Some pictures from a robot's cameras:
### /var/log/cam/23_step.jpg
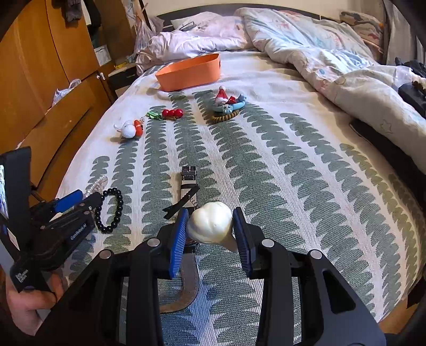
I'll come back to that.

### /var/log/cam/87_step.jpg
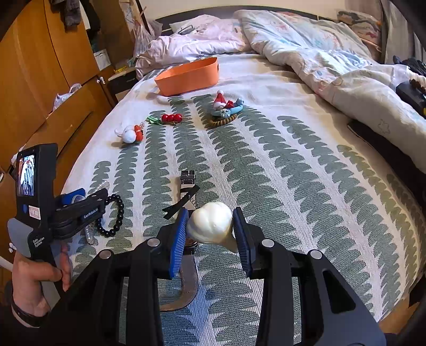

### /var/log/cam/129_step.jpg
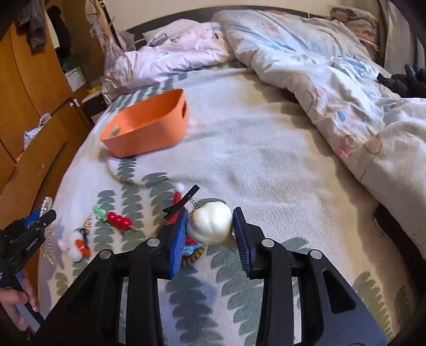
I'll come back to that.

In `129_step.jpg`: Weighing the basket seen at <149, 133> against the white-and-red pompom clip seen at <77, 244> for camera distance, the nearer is the white-and-red pompom clip.
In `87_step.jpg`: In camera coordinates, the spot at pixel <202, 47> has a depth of 28.4 inches.
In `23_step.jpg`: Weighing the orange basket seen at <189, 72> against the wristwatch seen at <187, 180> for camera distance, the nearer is the wristwatch.
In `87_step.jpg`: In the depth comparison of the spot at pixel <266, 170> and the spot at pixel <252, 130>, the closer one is the spot at pixel <266, 170>.
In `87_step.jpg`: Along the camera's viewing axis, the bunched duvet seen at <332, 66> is 11.8 inches out.
